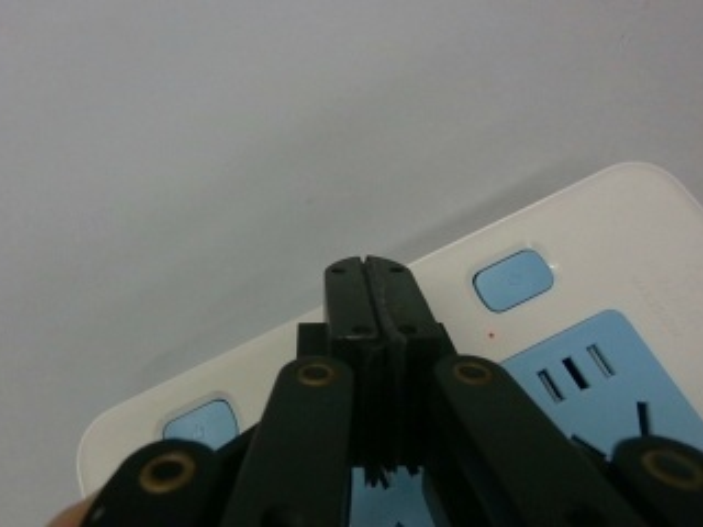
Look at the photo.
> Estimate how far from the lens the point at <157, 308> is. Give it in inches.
Roughly 6.1 in.
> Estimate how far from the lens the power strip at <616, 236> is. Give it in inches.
Roughly 4.8 in.
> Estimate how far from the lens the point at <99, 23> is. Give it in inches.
Roughly 8.2 in.
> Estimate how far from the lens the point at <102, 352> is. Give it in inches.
Roughly 6.0 in.
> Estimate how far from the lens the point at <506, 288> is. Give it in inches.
Roughly 4.7 in.
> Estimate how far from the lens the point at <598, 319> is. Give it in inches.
Roughly 4.5 in.
